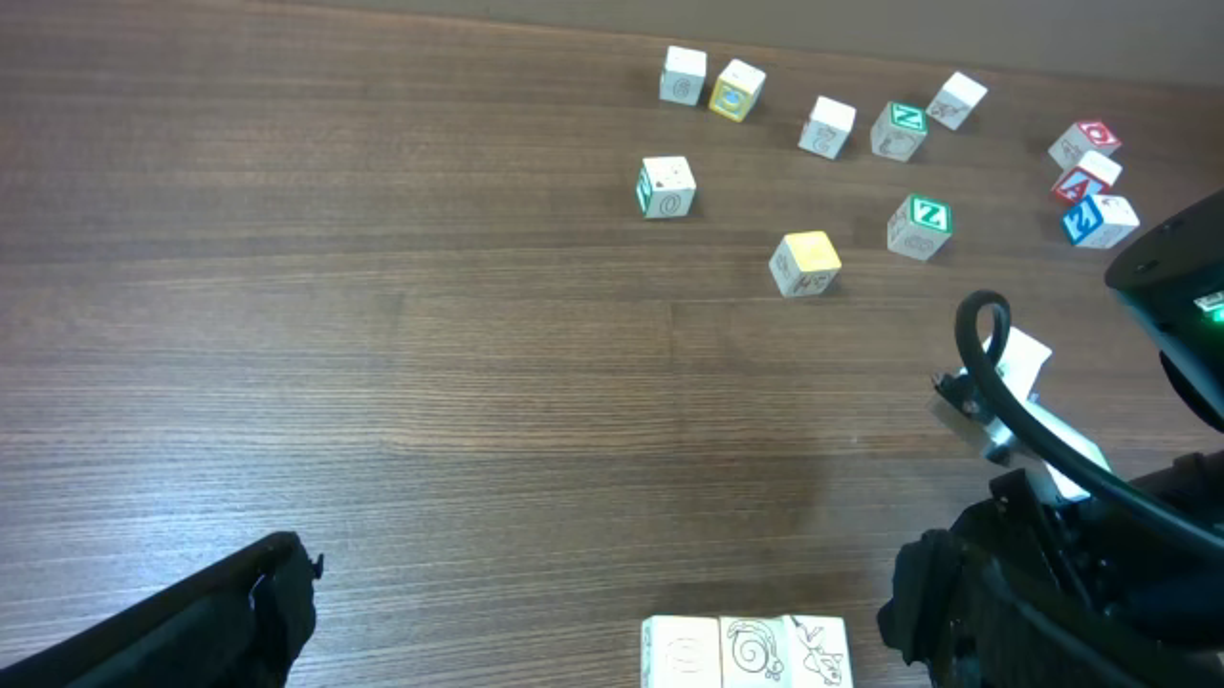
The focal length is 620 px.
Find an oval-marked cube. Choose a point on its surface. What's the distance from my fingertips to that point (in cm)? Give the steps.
Where the fingertips would meet: at (608, 565), depth: about 9.5 cm
Oval-marked cube: at (920, 222), depth: about 42.4 cm
Ahead = object depth - fingertip depth = 42.4 - 9.5 = 32.9 cm
Right of the fingertips: about 21.1 cm
Down from the fingertips: about -11.9 cm
Distance = sqrt(ahead^2 + right^2 + down^2) = sqrt(32.9^2 + 21.1^2 + (-11.9)^2) = 40.9 cm
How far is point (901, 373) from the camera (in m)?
0.394
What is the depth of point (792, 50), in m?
0.555
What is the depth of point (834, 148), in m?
0.481
